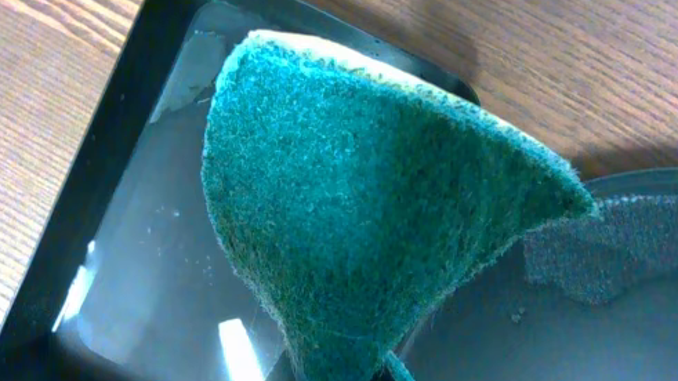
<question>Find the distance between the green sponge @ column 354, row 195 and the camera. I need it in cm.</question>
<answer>6.9 cm</answer>
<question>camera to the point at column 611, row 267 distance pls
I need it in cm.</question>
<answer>27.2 cm</answer>
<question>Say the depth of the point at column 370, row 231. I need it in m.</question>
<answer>0.069 m</answer>
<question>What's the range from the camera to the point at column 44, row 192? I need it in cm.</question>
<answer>28.3 cm</answer>
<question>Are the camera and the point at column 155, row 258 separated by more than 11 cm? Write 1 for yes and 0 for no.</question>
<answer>1</answer>
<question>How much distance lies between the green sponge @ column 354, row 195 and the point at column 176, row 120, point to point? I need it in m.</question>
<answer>0.238 m</answer>
